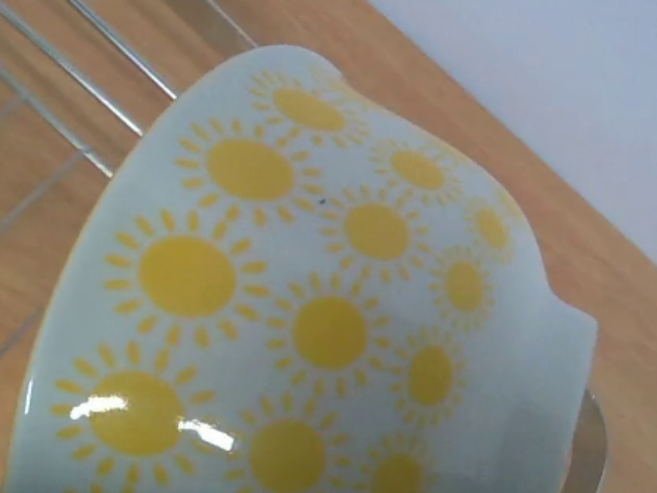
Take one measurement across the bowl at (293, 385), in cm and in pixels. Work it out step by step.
Actual span ~ 7.2 cm
Edge pixels: (30, 363), (590, 363)
Span in pixels = 590 - 30 = 560 px
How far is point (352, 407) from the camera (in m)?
0.07
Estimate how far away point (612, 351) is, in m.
0.39
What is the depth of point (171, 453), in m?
0.07
